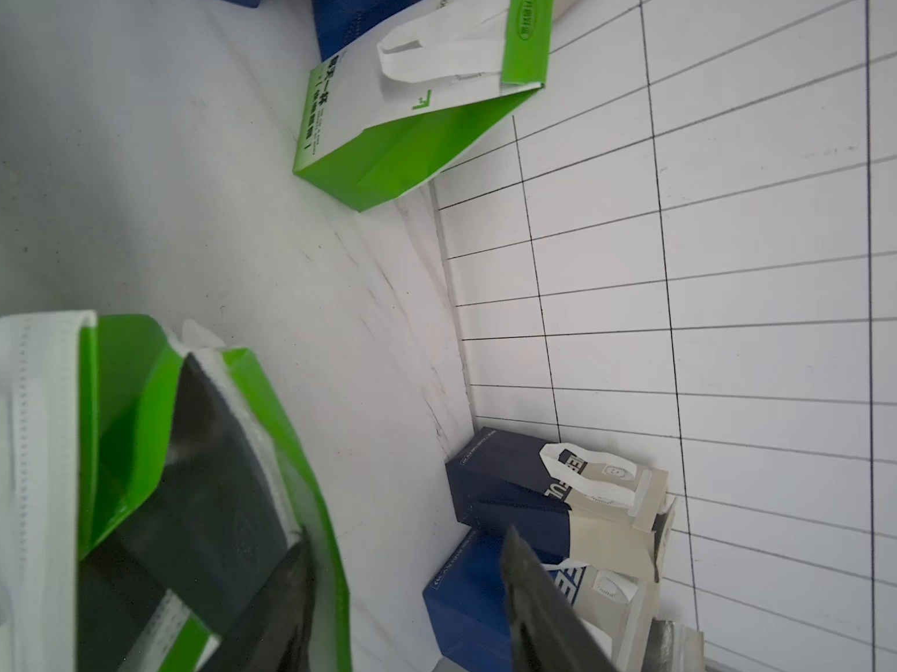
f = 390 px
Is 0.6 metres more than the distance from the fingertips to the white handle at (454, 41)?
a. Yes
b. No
a. Yes
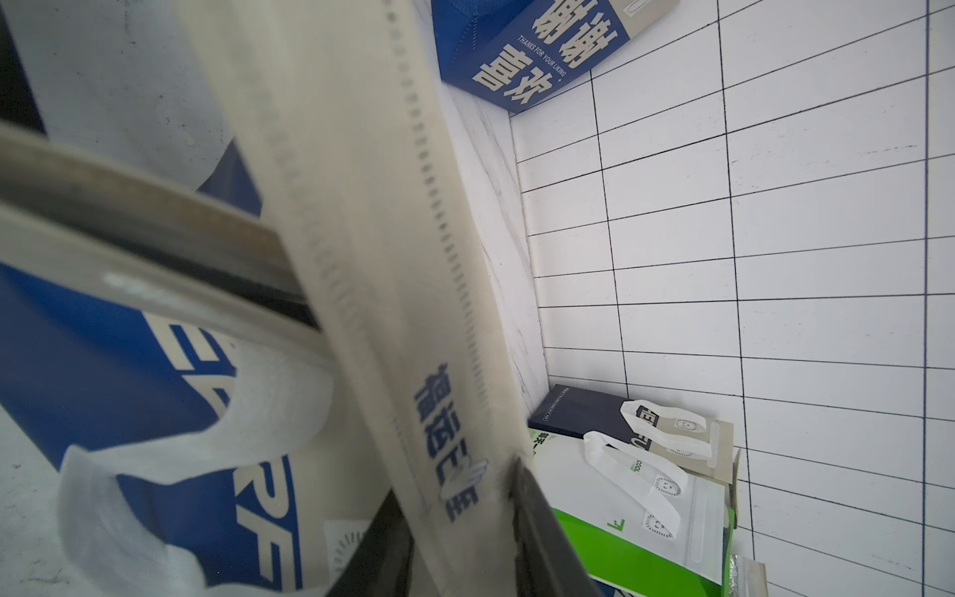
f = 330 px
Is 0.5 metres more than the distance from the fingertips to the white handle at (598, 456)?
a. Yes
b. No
a. Yes
